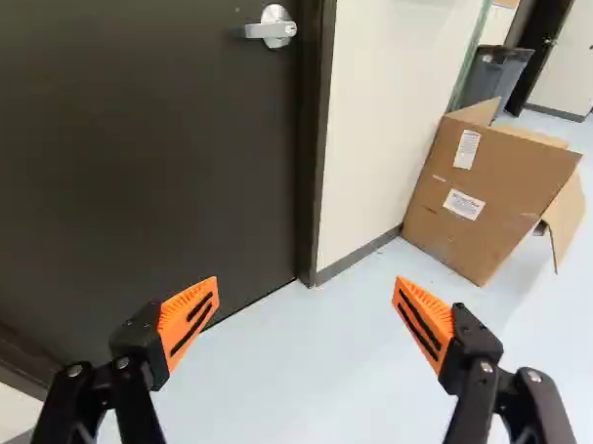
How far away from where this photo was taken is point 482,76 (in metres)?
2.480

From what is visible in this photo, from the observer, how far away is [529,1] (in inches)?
104.19

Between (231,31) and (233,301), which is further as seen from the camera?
(233,301)

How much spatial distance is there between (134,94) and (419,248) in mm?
1372

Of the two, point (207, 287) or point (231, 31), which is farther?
point (231, 31)

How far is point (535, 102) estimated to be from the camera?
10.685ft

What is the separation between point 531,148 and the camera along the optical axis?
757 mm

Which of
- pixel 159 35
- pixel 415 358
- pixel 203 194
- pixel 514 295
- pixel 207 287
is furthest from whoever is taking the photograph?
pixel 514 295

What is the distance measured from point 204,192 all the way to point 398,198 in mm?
877

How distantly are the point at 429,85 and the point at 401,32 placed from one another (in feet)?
0.838

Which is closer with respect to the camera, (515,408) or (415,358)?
(515,408)

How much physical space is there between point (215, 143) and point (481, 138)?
0.949 meters

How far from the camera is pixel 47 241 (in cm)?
51.0

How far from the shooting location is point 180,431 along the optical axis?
2.382 ft

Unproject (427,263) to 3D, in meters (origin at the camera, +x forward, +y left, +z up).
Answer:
(1.220, -0.700, -0.226)

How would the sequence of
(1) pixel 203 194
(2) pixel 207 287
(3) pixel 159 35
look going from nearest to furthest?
1. (2) pixel 207 287
2. (3) pixel 159 35
3. (1) pixel 203 194

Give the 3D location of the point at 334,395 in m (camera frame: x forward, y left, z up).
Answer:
(0.791, -0.134, -0.613)

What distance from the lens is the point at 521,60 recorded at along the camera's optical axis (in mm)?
2373

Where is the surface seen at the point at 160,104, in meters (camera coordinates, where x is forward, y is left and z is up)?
(0.509, 0.291, 0.251)

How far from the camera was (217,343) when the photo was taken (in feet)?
3.114

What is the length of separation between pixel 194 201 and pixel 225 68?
1.101 ft

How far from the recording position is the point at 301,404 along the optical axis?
779 millimetres

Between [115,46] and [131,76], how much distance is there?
0.050 meters
